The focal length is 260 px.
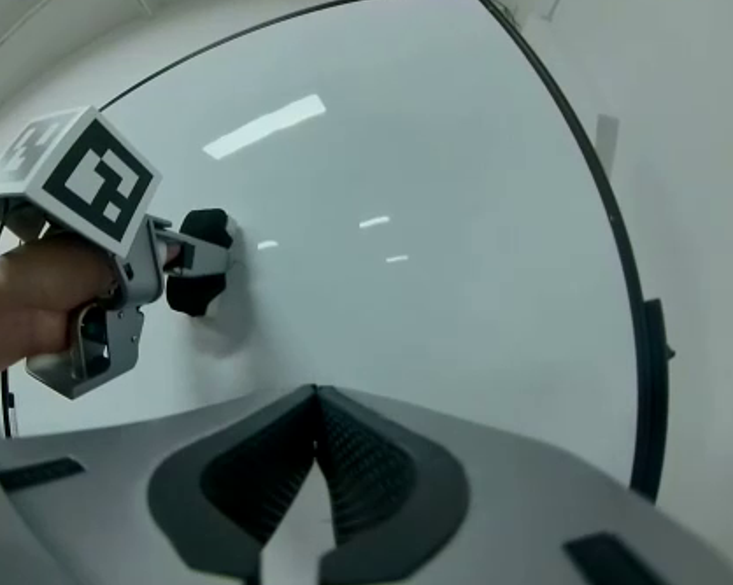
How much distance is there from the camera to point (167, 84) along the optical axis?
329mm

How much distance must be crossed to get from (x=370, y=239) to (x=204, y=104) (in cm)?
35.8

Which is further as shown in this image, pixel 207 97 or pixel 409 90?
pixel 207 97

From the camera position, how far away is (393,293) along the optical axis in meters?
0.241

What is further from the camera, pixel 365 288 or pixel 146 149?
pixel 146 149

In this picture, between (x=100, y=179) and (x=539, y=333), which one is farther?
(x=539, y=333)

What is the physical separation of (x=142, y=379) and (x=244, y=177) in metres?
0.285

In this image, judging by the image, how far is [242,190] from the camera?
27.1 centimetres

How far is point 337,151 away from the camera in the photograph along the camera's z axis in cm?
26.4

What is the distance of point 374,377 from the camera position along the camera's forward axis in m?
0.233

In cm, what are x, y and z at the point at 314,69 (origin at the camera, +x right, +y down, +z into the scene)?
(-6.2, -31.1, 28.6)

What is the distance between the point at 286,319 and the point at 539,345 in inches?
9.10

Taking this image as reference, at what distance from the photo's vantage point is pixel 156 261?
0.143 meters

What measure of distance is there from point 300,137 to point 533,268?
0.936 feet

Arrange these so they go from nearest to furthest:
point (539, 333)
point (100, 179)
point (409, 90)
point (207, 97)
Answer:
point (100, 179)
point (539, 333)
point (409, 90)
point (207, 97)

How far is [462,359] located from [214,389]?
0.795 feet

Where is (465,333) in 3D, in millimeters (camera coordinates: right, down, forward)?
(86, 36, 230)

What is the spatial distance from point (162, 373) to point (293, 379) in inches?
6.69

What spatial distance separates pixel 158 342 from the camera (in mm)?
259

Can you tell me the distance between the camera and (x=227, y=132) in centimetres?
28.8

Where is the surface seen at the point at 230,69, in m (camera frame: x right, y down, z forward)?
(-0.217, -0.373, 0.309)

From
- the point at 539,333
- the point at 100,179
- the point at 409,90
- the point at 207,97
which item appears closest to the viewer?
the point at 100,179

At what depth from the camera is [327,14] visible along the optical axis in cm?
30.5
